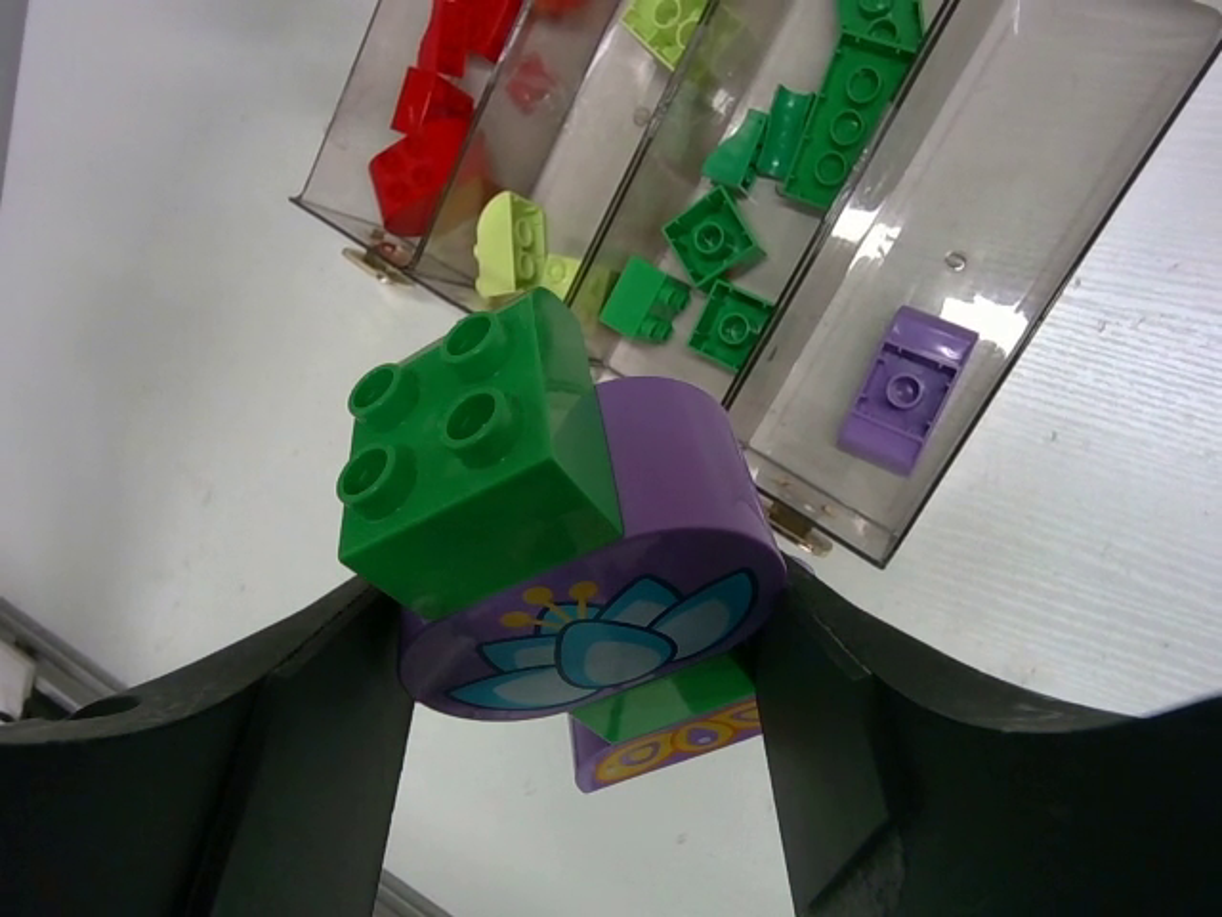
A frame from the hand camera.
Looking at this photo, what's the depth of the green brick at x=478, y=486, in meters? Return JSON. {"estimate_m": 0.092}
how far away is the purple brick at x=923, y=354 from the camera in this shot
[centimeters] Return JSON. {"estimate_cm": 28.4}
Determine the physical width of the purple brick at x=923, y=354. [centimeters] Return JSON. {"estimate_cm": 3.0}
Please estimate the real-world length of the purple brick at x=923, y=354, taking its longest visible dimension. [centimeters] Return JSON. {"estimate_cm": 6.1}
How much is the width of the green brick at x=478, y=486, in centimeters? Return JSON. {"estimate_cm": 3.9}
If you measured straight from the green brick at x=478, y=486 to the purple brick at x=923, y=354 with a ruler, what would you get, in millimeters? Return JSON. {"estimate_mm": 238}
